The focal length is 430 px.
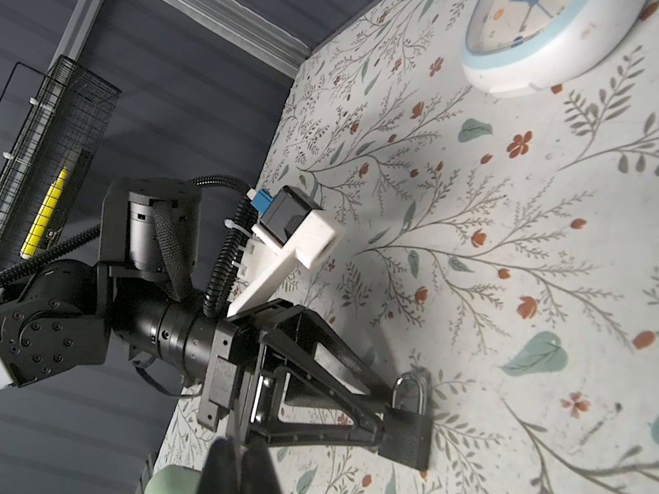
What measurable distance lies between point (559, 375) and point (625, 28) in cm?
17.2

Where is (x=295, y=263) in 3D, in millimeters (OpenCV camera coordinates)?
(-25, 10, 284)

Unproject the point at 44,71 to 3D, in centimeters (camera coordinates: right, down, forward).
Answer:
(-46.1, -26.7, 60.0)

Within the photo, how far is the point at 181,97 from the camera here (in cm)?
71.6

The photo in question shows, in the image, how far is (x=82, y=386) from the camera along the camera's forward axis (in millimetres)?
665

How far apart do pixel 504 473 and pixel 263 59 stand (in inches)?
28.86

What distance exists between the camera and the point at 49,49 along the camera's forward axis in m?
0.602

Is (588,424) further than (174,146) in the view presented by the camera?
No

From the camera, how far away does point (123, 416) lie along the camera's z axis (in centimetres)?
70.2

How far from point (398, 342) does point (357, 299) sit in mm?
66

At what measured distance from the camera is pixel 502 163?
0.998 ft

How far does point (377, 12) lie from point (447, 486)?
0.499 metres

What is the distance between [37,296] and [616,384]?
321 mm

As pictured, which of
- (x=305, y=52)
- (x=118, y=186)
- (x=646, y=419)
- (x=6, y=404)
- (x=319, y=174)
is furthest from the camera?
(x=305, y=52)

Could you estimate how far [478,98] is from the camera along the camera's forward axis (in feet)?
1.125

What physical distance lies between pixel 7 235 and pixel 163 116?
12.35 inches

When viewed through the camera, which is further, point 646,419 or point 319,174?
point 319,174

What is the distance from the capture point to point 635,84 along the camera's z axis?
251 millimetres

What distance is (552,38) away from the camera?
0.838 feet

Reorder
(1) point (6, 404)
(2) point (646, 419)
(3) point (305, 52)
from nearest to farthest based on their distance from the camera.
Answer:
(2) point (646, 419) < (1) point (6, 404) < (3) point (305, 52)

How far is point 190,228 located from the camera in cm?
28.8

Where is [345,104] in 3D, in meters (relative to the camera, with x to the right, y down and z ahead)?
(0.015, -0.170, 0.545)
